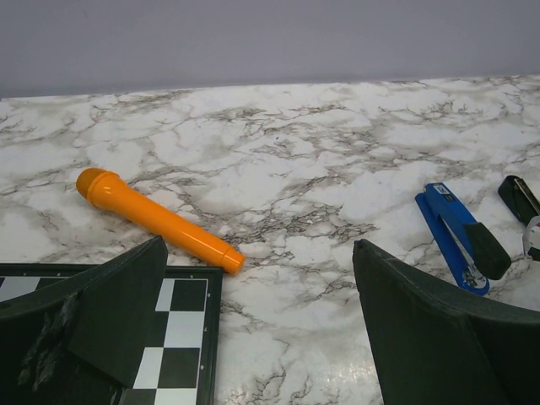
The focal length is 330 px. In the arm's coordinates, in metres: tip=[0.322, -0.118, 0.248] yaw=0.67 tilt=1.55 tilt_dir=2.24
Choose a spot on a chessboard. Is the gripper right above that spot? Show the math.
Chessboard: at (177, 369)
Spot straight below the gripper: (250, 369)
Error right in the picture ≈ -0.068 m
Error up in the picture ≈ -0.006 m
Picture right, in the arm's axes = (cos(yaw), sin(yaw)) = (cos(0.67), sin(0.67)) = (0.784, 0.621)
Picture up, in the arm's axes = (-sin(yaw), cos(yaw)) = (-0.621, 0.784)
Move = error right × picture right + error up × picture up = -0.068 × (0.784, 0.621) + (-0.006) × (-0.621, 0.784) = (-0.050, -0.047) m
New position = tip + move = (0.322, -0.118) + (-0.050, -0.047) = (0.272, -0.165) m
Distance to move = √((-0.050)² + (-0.047)²) = 0.069 m
Lined up (within 0.02 m)? 0.069 ≥ 0.02, so no
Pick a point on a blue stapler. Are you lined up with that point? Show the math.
Blue stapler: at (475, 256)
Spot straight below the gripper: (250, 369)
Error right in the picture ≈ 0.249 m
Error up in the picture ≈ 0.108 m
Picture right, in the arm's axes = (cos(yaw), sin(yaw)) = (cos(0.67), sin(0.67)) = (0.784, 0.621)
Picture up, in the arm's axes = (-sin(yaw), cos(yaw)) = (-0.621, 0.784)
Move = error right × picture right + error up × picture up = 0.249 × (0.784, 0.621) + 0.108 × (-0.621, 0.784) = (0.128, 0.239) m
New position = tip + move = (0.322, -0.118) + (0.128, 0.239) = (0.450, 0.121) m
Distance to move = √(0.128² + 0.239²) = 0.271 m
Lined up (within 0.02 m)? 0.271 ≥ 0.02, so no
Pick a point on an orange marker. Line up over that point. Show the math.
Orange marker: at (99, 186)
Spot straight below the gripper: (250, 369)
Error right in the picture ≈ -0.191 m
Error up in the picture ≈ 0.189 m
Picture right, in the arm's axes = (cos(yaw), sin(yaw)) = (cos(0.67), sin(0.67)) = (0.784, 0.621)
Picture up, in the arm's axes = (-sin(yaw), cos(yaw)) = (-0.621, 0.784)
Move = error right × picture right + error up × picture up = -0.191 × (0.784, 0.621) + 0.189 × (-0.621, 0.784) = (-0.267, 0.030) m
New position = tip + move = (0.322, -0.118) + (-0.267, 0.030) = (0.055, -0.088) m
Distance to move = √((-0.267)² + 0.030²) = 0.269 m
Lined up before the move (within 0.02 m)? 0.269 ≥ 0.02, so no
